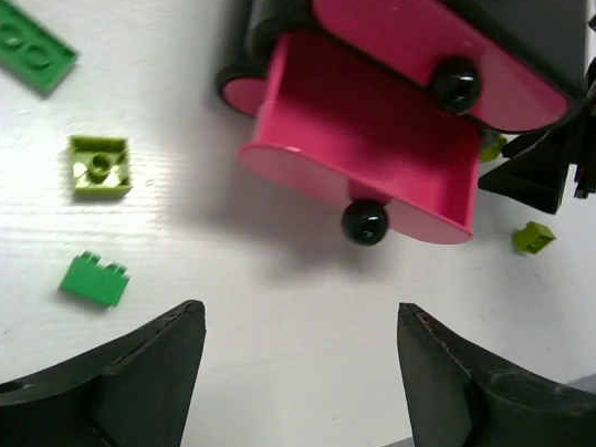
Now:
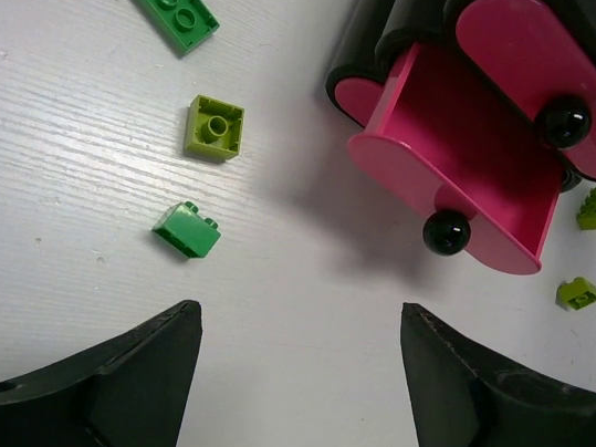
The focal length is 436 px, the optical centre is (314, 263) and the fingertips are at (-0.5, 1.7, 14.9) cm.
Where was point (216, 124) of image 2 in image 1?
[101, 161]
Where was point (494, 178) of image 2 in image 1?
[411, 150]
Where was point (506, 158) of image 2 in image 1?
[419, 128]
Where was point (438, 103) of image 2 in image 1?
[331, 88]
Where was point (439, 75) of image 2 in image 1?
[323, 60]
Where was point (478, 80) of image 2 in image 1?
[360, 58]
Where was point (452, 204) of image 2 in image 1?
[364, 193]
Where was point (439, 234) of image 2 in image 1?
[356, 226]
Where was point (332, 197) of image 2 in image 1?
[250, 205]
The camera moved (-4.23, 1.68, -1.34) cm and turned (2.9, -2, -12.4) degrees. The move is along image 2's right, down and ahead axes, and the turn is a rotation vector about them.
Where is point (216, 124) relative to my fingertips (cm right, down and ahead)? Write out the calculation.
Match in image 1: (101, 161)
Lens distortion: small
Without the rotation = (101, 161) rotated by (-2.9, 2, 12.4) degrees = (146, 145)
Disparity in x = 146 - 216 = -70 px
Pixels from centre = 146 - 314 = -168 px
Depth = (focal length × move right - pixels from centre × move ahead) / disparity = (436 × (-4.23) - (-168) × (-1.34)) / (-70) = (-1844.28 - 225.12) / (-70) = -2069.4 / (-70) = 29.6 cm
Right of the camera = (x - centre x) × depth / focal length = (216 - 314) × 29.6 / 436 = -6.7 cm
Down from the camera = (y - centre y) × depth / focal length = (124 - 263) × 29.6 / 436 = -9.4 cm
Offset = (right, down, depth) - fingertips = (-6.7, -9.4, 29.6) - (-0.5, 1.7, 14.9) = (-6.2, -11.1, 14.7) cm
Between the fingers? no
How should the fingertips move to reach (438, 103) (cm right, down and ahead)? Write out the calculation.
Match in image 1: (331, 88)
Lens distortion: small
Without the rotation = (331, 88) rotated by (-2.9, 2, 12.4) degrees = (380, 122)
Disparity in x = 380 - 438 = -58 px
Pixels from centre = 380 - 314 = 66 px
Depth = (focal length × move right - pixels from centre × move ahead) / disparity = (436 × (-4.23) - 66 × (-1.34)) / (-58) = (-1844.28 - (-88.44)) / (-58) = -1755.84 / (-58) = 30.3 cm
Right of the camera ≈ 8.7 cm
Down from the camera ≈ -11.2 cm
Offset = (right, down, depth) - fingertips = (8.7, -11.2, 30.3) - (-0.5, 1.7, 14.9) = (9.2, -12.9, 15.4) cm
Between the fingers? no
